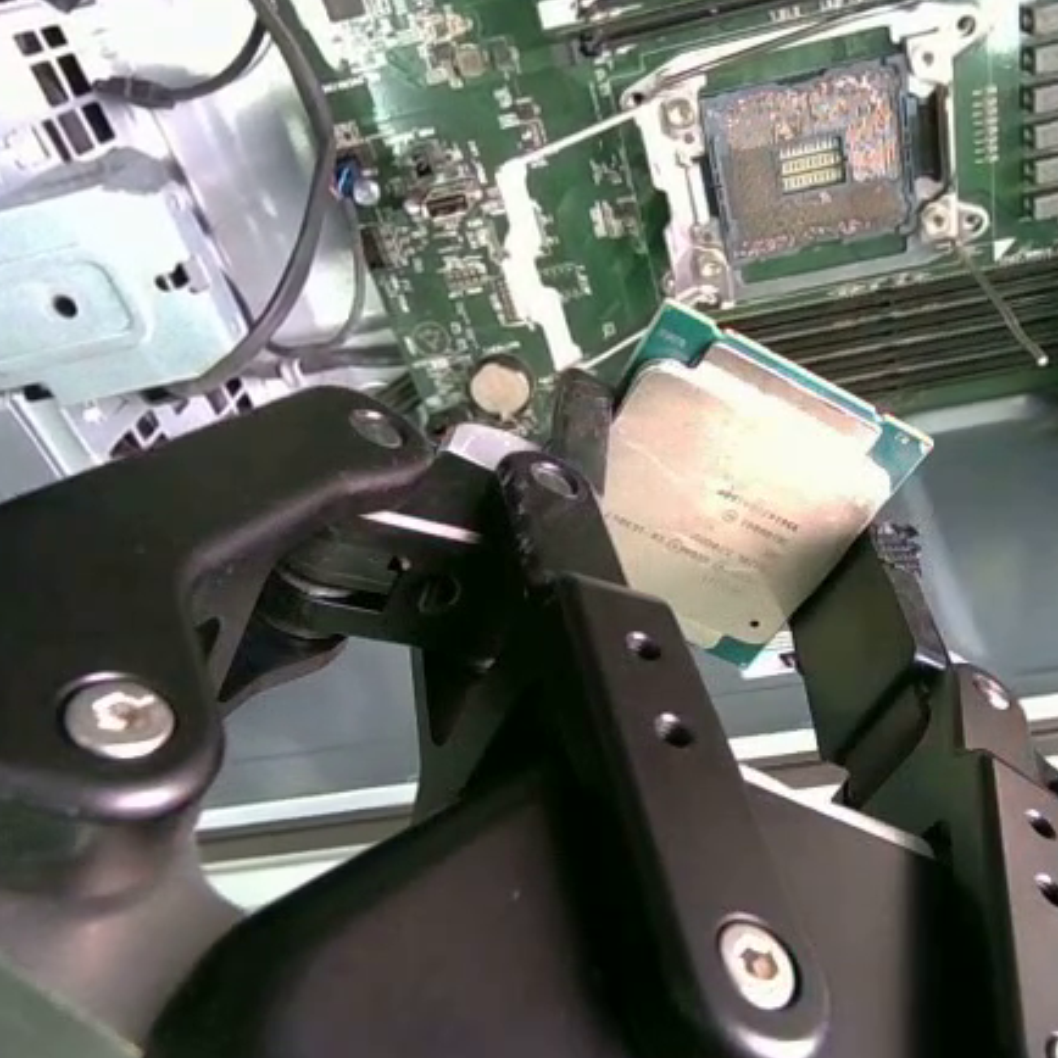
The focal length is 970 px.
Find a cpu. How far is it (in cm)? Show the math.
Location: (737, 493)
Endpoints: (610, 429), (840, 556)
Span in the image = √((840 - 610)² + (556 - 429)²) = 263 px
Physical span ≈ 4.1 cm
Distance = focal length · physical span / span in the image = 970 · 4.1 / 263 = 15.1 cm
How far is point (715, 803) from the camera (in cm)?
7.4
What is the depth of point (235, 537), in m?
0.082
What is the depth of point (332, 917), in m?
0.060
